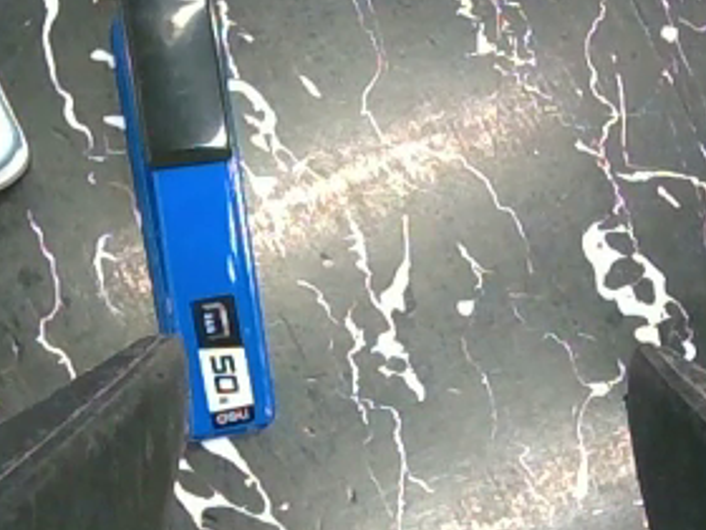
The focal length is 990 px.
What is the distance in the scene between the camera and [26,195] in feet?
1.086

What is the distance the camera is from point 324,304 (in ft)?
1.124

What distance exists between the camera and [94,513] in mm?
109

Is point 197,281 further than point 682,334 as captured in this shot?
No

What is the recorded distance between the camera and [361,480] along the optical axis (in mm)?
338

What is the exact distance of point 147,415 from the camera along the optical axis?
130 millimetres

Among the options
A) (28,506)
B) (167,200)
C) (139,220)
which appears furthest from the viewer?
(139,220)

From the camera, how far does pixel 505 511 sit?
0.345 m

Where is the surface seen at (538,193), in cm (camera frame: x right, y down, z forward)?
(6.8, -2.6, 36.0)

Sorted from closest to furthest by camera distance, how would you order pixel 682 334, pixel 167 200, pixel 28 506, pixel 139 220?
pixel 28 506
pixel 167 200
pixel 139 220
pixel 682 334

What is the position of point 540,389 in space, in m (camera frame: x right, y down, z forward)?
(0.068, 0.045, 0.352)

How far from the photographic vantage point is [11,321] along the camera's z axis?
32.6cm

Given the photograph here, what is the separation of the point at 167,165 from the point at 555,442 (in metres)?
0.168

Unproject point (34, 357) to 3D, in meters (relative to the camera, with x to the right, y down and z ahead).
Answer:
(-0.102, 0.030, 0.326)

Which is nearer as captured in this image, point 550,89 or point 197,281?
point 197,281

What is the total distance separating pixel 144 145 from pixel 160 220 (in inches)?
0.88

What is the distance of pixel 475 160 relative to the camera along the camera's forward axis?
0.358m

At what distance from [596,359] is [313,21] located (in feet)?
0.522

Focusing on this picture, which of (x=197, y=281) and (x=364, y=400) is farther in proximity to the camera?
(x=364, y=400)

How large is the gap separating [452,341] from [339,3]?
0.419ft

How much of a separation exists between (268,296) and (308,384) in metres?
0.033

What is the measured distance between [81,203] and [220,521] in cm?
11.4

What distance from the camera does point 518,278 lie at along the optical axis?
35.5cm
